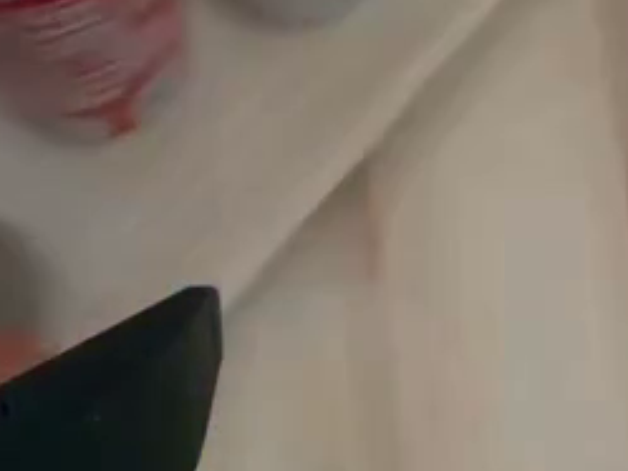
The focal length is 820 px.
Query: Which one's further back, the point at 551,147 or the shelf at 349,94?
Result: point at 551,147
